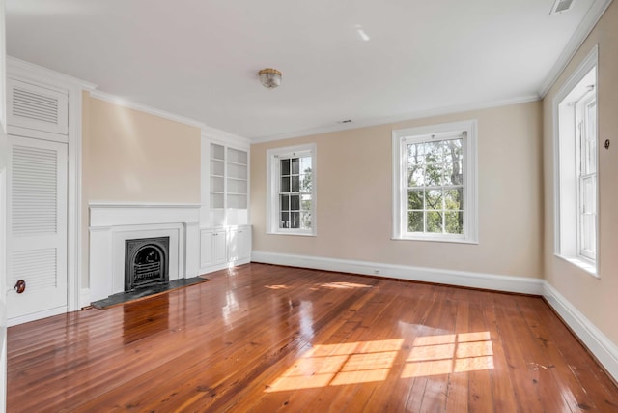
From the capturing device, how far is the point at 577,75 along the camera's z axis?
258 centimetres

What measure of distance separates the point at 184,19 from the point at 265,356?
2.67m

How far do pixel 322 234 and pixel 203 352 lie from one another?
10.7 feet

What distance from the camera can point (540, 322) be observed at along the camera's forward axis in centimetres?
291

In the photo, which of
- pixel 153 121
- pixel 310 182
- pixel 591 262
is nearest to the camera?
pixel 591 262

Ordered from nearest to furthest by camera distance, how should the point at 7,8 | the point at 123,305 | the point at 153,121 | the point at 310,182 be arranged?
the point at 7,8
the point at 123,305
the point at 153,121
the point at 310,182

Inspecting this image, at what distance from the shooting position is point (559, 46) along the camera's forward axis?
8.71 feet

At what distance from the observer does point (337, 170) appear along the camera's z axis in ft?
17.0

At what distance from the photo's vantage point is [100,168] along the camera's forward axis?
12.1 ft

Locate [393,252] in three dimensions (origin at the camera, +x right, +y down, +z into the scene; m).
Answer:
(1.35, 0.74, 4.66)

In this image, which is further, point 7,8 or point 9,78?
point 9,78

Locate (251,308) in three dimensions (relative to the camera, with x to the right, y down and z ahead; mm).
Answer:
(-664, 1173, 3373)

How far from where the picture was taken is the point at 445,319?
9.91 ft

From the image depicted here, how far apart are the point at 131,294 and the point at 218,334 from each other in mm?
1863

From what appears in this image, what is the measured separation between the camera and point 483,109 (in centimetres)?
403

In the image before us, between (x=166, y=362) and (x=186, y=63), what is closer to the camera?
(x=166, y=362)

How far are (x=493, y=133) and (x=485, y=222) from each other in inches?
47.9

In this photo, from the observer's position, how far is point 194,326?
2.85m

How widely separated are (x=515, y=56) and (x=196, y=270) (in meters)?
5.03

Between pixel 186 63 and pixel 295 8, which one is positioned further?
pixel 186 63

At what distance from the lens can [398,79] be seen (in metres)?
3.31

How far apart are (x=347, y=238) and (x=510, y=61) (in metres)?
3.25

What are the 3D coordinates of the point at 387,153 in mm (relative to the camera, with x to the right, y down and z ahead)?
(1272, -859, 4715)
